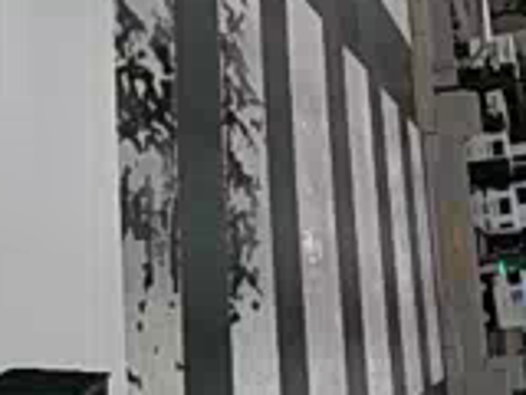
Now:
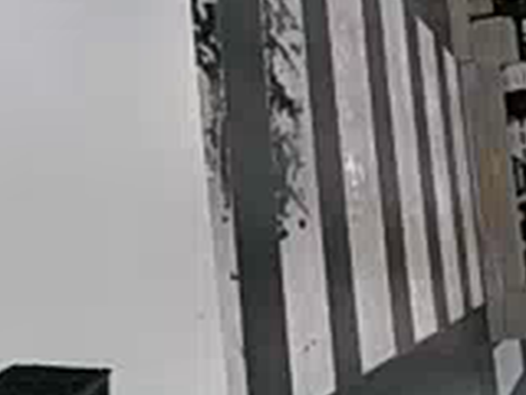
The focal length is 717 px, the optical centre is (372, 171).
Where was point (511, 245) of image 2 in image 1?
[472, 318]
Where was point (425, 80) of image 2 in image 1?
[388, 153]
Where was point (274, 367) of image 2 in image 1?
out of view
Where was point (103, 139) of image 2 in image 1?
out of view
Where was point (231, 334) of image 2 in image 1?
out of view
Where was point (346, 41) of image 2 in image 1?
[309, 115]
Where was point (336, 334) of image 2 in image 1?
out of view
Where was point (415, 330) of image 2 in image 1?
out of view
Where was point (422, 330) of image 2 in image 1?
out of view
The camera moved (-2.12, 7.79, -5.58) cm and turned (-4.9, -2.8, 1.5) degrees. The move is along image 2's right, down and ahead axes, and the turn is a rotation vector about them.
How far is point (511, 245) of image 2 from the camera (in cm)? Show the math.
In image 1: (472, 318)
Lens distortion: small
Corrected for the turn = (472, 318) rotated by (4.9, 2.8, -1.5) degrees = (509, 253)
Parallax in y = 253 - 245 = 8 px, too small to triangulate
Depth: about 753.9 cm
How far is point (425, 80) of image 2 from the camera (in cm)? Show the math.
In image 1: (388, 153)
Lens distortion: small
Corrected for the turn = (388, 153) rotated by (4.9, 2.8, -1.5) degrees = (422, 90)
Parallax in y = 90 - 80 = 10 px
Pixels from centre = 90 - 171 = -81 px
Depth = (focal length * move down - pixels from centre * move ahead) / parallax = (717 * 7.79 - (-81) * (-5.58)) / 10 = (5585.43 - 451.98) / 10 = 5133.45 / 10 = 513.3 cm
